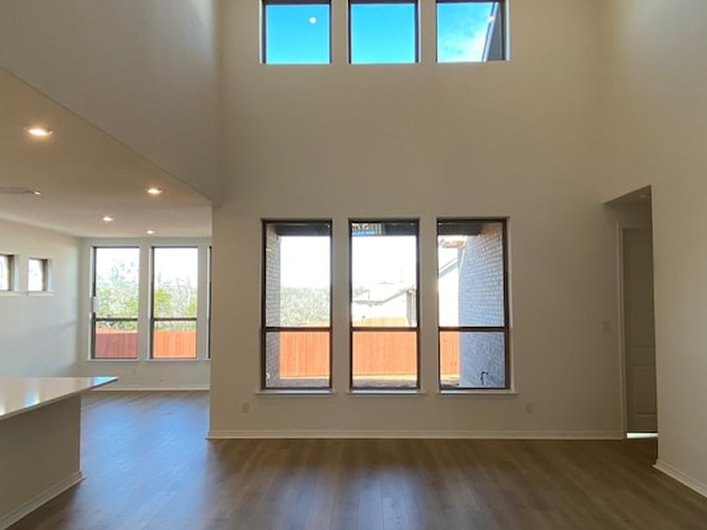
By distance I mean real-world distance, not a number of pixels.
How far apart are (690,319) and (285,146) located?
417 centimetres

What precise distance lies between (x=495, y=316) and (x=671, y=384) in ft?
5.73

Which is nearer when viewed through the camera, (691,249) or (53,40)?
(53,40)

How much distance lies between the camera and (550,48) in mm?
5068

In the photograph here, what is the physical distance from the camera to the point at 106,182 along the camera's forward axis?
402 cm

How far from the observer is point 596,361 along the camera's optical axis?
4782 millimetres

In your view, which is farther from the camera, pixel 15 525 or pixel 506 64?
pixel 506 64

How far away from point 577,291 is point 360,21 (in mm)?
3932

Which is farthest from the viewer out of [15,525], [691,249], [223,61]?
[223,61]

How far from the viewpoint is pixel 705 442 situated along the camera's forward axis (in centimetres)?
331

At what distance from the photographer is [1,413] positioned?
2636mm

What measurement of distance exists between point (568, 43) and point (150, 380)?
7714 millimetres

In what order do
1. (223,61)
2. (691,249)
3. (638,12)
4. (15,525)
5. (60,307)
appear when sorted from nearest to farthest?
(15,525), (691,249), (638,12), (223,61), (60,307)

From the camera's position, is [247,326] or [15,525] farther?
[247,326]

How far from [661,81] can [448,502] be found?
3.96 meters

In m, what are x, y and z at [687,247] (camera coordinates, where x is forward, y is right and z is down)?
(3.54, 2.67, -0.13)

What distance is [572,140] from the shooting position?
16.3ft

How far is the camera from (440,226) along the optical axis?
510 cm

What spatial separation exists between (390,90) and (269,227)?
2052mm

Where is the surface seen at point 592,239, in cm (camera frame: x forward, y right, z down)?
(488, 261, -27)

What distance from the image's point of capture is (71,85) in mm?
2507

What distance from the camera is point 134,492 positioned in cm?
339

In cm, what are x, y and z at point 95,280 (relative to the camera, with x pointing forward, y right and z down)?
(783, -446, 29)
